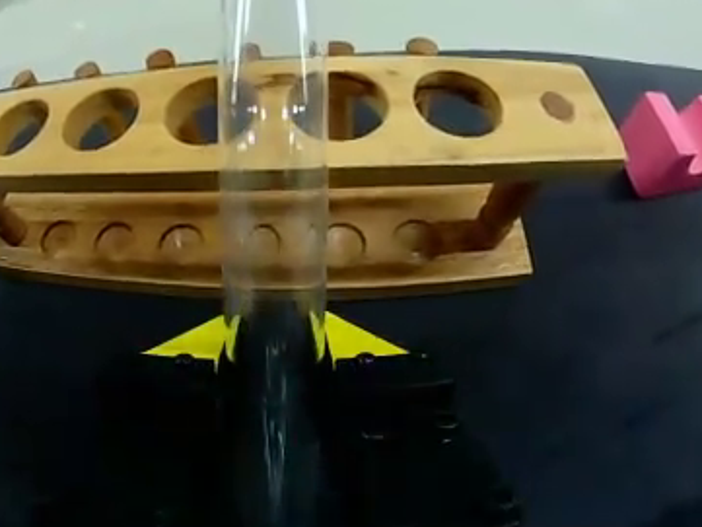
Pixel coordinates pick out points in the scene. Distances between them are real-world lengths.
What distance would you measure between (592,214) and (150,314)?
20.2 cm

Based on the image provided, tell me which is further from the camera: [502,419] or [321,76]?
[502,419]

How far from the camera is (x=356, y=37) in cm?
137.2

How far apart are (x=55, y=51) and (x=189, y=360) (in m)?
1.995

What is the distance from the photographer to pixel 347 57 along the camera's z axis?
3.58 inches

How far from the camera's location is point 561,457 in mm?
134

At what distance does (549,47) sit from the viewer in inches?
56.43

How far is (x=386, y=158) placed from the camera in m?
0.083

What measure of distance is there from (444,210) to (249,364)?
0.097 m

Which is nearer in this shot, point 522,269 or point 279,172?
point 279,172

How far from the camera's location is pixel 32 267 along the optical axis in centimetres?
13.9

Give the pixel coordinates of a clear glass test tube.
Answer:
(273,104)

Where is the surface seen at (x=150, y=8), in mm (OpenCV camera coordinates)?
(-891, -1124, 1426)

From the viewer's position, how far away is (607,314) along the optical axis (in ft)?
0.517

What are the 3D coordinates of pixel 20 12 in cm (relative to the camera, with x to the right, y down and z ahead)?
(-187.8, -134.0, 143.9)

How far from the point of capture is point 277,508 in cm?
9.3

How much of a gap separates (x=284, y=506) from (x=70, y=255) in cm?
12.8

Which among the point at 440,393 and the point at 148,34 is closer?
the point at 440,393
